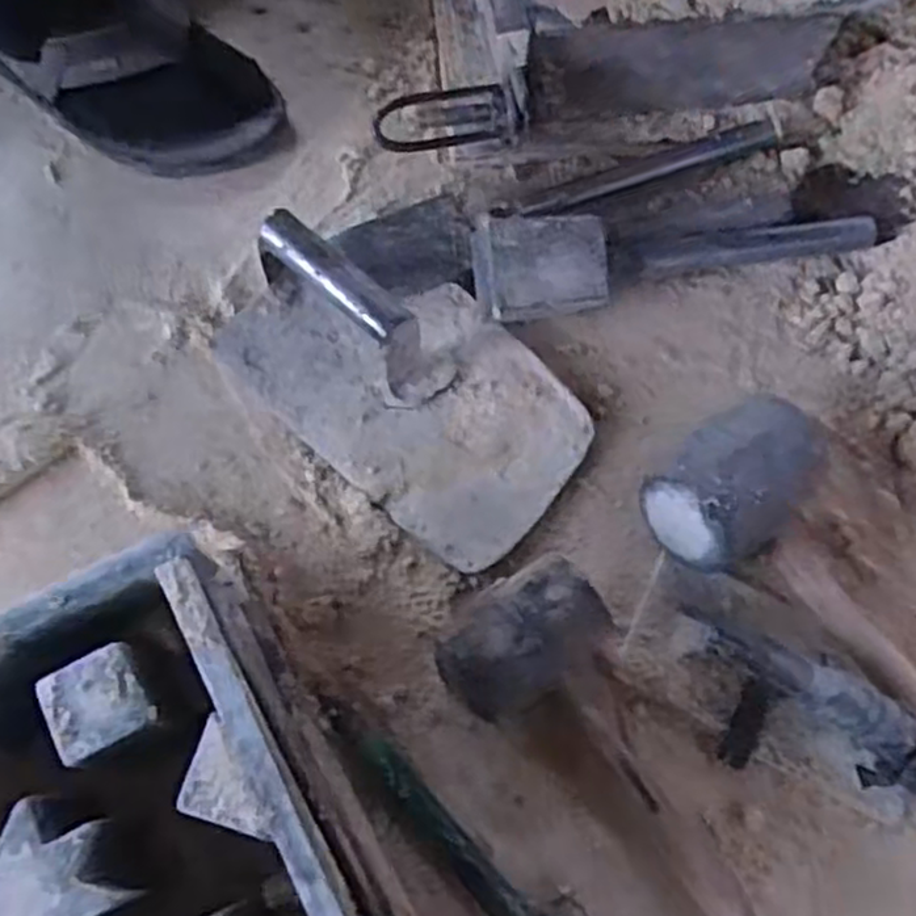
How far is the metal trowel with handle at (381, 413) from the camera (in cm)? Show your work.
Opposite edges: (261, 226), (559, 495)
Actual span across the line of sight ≈ 23.8 cm
Span in pixels = sqrt((559 - 261)^2 + (495 - 226)^2) = 401 px
Focal length ≈ 920 px
Distance from the camera = focal length * actual span / span in pixels = 920 * 23.8 / 401 = 54.6 cm
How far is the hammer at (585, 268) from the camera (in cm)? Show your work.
Opposite edges: (468, 242), (875, 242)
Actual span across the line of sight ≈ 25.5 cm
Span in pixels = 875 - 468 = 407 px
Distance from the camera = focal length * actual span / span in pixels = 920 * 25.5 / 407 = 57.6 cm
